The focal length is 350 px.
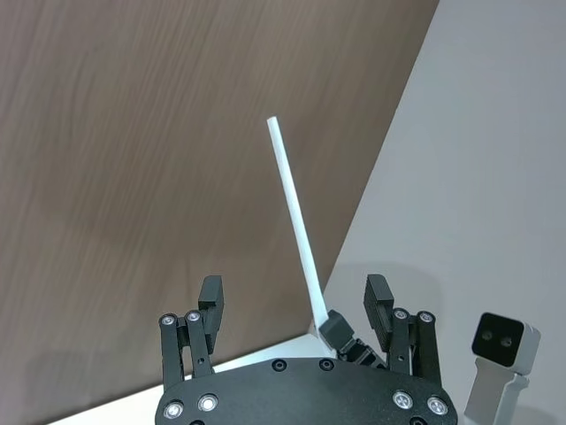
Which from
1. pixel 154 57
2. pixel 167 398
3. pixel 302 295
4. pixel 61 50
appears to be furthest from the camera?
pixel 302 295

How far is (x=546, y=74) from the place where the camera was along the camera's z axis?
20.61 inches

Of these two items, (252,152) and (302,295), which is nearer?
(252,152)

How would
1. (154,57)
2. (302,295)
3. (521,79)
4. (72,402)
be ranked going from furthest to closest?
(302,295), (521,79), (72,402), (154,57)

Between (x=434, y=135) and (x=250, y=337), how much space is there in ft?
1.604

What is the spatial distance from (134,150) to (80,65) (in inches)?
3.30

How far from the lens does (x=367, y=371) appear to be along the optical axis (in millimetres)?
117

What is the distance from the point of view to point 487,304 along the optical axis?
55.3 centimetres

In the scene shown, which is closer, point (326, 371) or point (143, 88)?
point (326, 371)

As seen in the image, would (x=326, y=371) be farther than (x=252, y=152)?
No

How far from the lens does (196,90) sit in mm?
367

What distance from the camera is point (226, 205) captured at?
44.9cm

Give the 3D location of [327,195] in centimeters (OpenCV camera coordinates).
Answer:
(7.6, -2.1, 61.4)

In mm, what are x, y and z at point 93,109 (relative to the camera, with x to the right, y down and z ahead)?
(-162, -83, 293)

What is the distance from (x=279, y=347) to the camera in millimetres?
694

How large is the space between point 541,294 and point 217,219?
48.1cm

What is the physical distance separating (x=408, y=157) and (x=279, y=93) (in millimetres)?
325

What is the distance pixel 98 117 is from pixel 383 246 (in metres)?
0.542

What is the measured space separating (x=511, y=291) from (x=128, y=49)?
0.601 metres

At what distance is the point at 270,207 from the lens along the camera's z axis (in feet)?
1.692

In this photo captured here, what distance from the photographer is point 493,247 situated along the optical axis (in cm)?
55.4

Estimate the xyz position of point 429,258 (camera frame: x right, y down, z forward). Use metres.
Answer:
(0.259, 0.091, 0.622)

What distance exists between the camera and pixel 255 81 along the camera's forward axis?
16.43 inches
